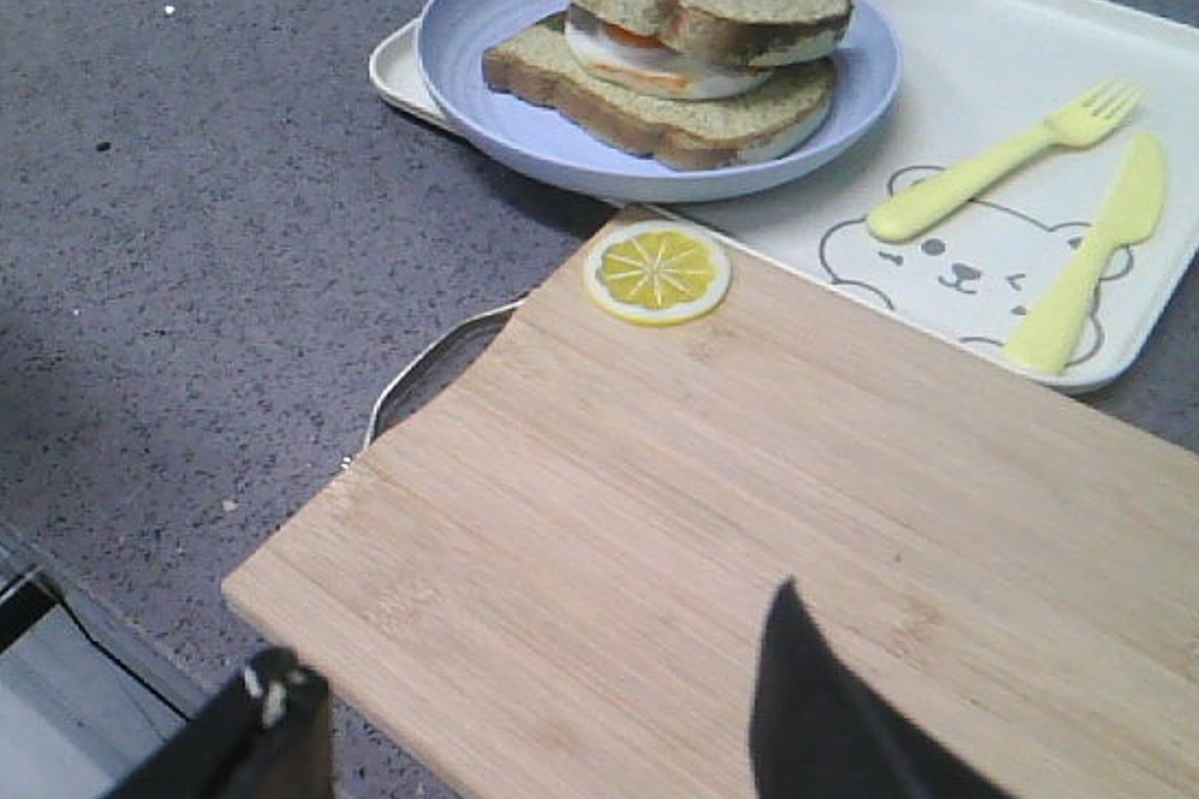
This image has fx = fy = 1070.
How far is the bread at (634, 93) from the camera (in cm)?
49.5
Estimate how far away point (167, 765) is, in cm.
8.8
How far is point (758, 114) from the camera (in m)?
0.470
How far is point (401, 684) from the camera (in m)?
0.330
